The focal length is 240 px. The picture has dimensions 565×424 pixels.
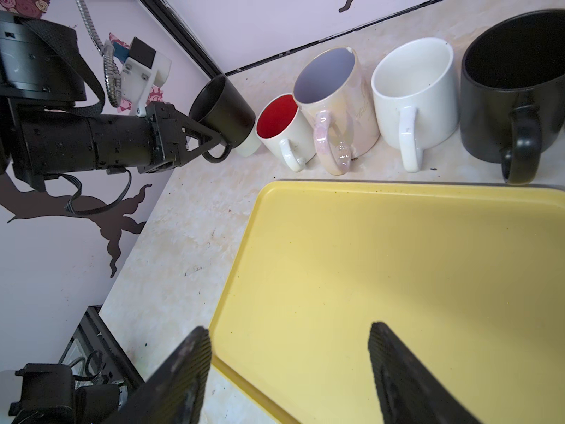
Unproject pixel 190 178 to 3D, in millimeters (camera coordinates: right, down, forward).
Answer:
(-234, -81, 607)

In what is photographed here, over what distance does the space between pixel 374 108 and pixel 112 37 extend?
68.2cm

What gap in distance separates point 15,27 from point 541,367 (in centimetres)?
47.5

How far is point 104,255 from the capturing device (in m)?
0.65

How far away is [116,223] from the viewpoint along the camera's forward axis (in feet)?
2.15

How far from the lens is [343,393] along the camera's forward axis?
0.24 metres

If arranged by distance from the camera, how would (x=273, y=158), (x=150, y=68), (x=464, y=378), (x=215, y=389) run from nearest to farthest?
1. (x=464, y=378)
2. (x=150, y=68)
3. (x=215, y=389)
4. (x=273, y=158)

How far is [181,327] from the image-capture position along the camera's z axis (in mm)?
414

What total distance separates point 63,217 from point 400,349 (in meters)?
0.75

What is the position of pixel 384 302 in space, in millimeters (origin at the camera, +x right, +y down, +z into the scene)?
(108, 89, 252)

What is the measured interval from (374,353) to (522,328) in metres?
0.19

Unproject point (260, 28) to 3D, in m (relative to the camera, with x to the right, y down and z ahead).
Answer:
(-0.056, -0.446, 0.599)

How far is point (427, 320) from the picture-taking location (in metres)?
0.23

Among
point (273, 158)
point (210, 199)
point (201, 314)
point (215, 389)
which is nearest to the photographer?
point (215, 389)

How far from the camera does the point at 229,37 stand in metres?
0.67

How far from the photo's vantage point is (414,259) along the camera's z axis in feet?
0.82

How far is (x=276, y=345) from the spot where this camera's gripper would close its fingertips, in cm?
23.4

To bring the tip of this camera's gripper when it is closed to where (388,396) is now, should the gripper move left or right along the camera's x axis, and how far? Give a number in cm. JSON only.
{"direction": "right", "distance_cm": 3.5}

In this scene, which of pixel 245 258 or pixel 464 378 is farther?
pixel 245 258

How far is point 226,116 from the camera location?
345mm

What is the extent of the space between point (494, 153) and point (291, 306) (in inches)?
10.90

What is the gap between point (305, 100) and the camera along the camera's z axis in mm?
308

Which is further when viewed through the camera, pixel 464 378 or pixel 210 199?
pixel 210 199

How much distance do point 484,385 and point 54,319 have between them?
0.82 metres

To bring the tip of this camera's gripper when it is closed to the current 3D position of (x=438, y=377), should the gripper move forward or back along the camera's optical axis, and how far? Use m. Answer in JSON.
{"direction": "forward", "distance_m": 0.110}

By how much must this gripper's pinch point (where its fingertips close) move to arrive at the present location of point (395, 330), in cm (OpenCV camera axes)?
(11.1, 6.3, 14.1)

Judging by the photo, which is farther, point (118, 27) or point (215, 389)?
point (118, 27)
